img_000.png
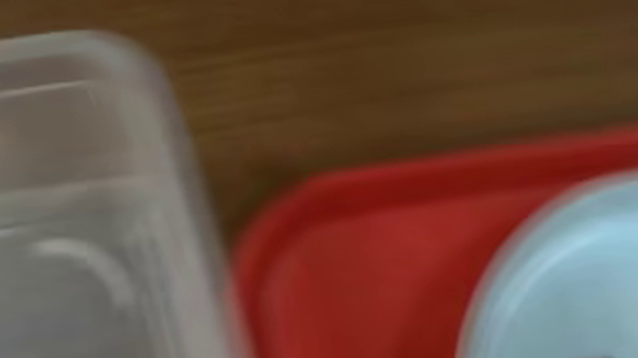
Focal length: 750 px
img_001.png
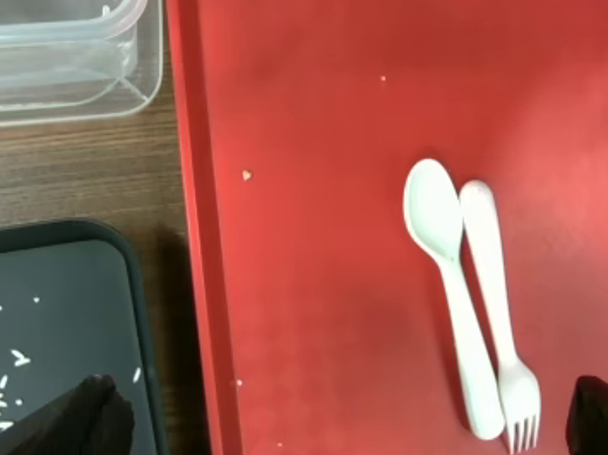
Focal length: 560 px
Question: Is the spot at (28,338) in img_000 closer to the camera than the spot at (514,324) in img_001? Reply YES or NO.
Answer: YES

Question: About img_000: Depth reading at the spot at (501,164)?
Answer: roughly 0.287 m

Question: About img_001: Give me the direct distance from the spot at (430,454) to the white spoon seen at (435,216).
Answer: roughly 0.131 m

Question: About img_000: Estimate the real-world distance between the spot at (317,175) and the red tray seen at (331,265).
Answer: roughly 0.036 m

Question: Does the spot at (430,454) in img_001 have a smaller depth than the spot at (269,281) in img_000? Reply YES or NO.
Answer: NO

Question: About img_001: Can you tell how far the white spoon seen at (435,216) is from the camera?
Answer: roughly 0.293 m

